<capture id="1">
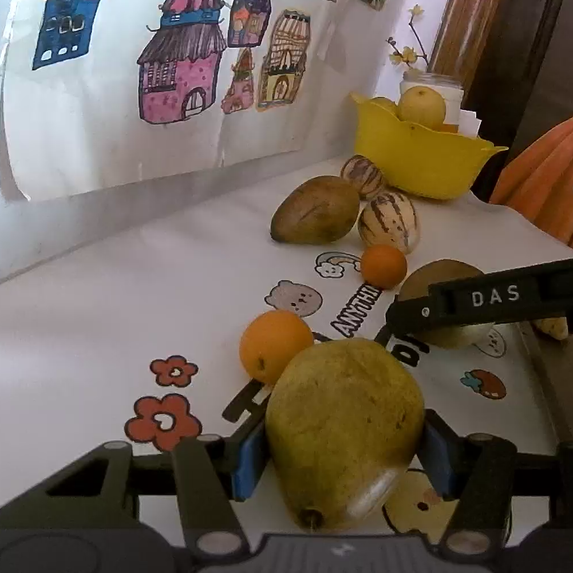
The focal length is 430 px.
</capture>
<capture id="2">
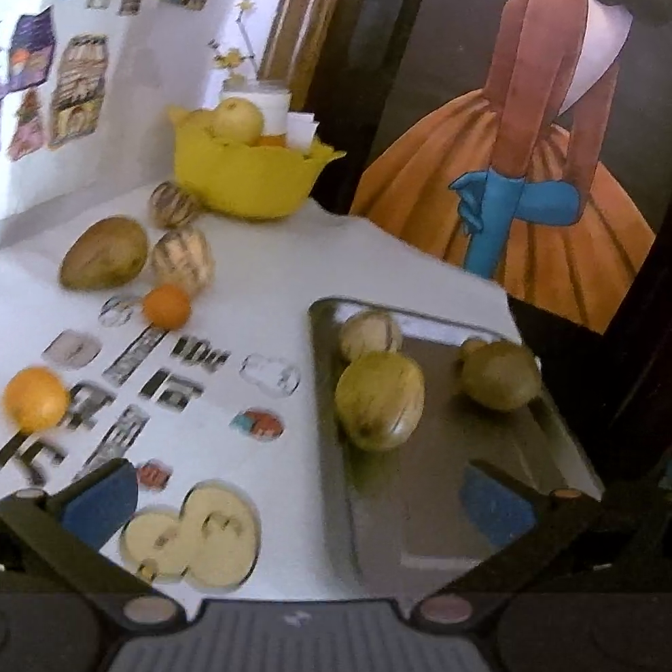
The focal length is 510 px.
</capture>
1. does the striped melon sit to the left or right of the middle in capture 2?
left
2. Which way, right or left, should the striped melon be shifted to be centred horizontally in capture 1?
left
